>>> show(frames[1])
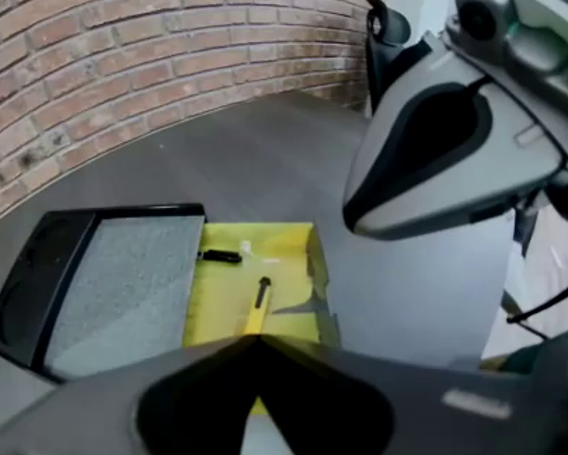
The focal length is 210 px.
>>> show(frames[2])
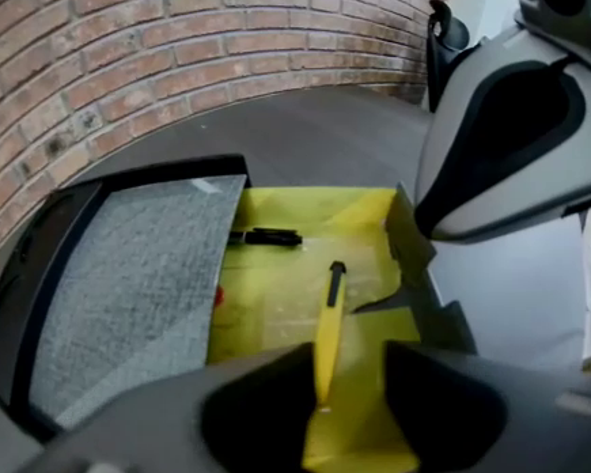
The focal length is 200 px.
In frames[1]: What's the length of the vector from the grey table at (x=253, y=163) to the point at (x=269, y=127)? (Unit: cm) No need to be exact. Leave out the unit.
17
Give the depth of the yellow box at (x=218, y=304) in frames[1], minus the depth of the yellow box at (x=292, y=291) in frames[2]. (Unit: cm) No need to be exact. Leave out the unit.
6
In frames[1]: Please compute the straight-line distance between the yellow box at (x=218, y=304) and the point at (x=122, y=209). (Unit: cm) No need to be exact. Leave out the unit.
17
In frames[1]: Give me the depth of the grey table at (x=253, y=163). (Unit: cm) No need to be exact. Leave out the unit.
41
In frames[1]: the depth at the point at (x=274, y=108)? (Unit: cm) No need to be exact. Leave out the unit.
60
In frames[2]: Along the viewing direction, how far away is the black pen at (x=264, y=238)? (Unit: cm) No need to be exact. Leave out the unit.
18
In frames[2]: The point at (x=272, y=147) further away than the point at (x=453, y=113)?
yes
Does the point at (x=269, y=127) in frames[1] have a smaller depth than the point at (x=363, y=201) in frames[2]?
no
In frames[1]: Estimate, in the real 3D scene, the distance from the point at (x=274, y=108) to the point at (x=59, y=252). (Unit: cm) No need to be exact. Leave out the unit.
64
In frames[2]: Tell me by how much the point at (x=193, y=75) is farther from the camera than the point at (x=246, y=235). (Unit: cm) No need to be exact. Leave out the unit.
22
